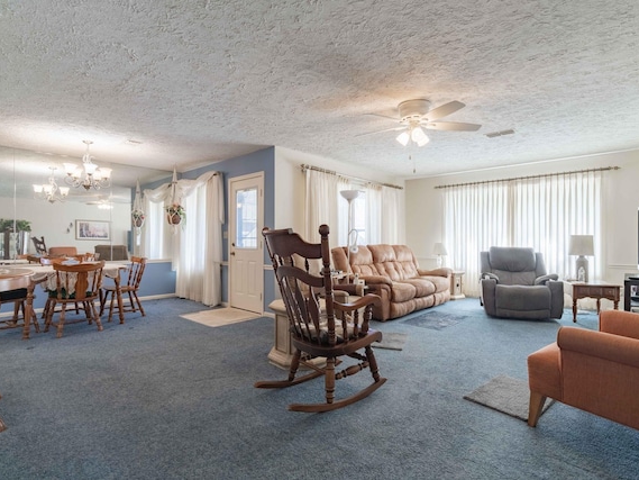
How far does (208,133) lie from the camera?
427cm

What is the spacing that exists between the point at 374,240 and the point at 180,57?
4671 mm

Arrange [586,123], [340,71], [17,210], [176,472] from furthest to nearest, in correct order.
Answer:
1. [17,210]
2. [586,123]
3. [340,71]
4. [176,472]

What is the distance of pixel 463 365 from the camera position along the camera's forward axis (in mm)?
2851

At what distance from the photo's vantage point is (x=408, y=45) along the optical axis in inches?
90.1

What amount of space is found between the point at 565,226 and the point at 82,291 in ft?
22.6

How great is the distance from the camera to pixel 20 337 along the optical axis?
12.5ft

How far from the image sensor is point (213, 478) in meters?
1.53

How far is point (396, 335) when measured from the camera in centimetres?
379

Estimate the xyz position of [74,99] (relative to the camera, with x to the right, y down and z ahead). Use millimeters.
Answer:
(-2299, -1322, 3243)

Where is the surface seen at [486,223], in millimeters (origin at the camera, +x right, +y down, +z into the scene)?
(3110, -312, 6126)

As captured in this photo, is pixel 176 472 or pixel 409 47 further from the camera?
pixel 409 47

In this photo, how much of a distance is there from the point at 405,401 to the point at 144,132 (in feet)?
13.6

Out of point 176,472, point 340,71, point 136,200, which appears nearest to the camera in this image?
point 176,472

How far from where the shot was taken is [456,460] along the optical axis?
1624 mm

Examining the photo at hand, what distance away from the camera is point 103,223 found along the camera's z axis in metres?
5.89

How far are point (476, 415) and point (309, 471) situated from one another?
1.12 metres

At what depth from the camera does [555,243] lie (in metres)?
5.38

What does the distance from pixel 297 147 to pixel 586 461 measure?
14.6ft

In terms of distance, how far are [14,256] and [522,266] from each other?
7562mm

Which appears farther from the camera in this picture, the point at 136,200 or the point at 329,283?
the point at 136,200

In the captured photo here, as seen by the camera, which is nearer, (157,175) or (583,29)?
(583,29)

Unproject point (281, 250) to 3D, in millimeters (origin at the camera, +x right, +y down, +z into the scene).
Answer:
(-242, 65, 2169)
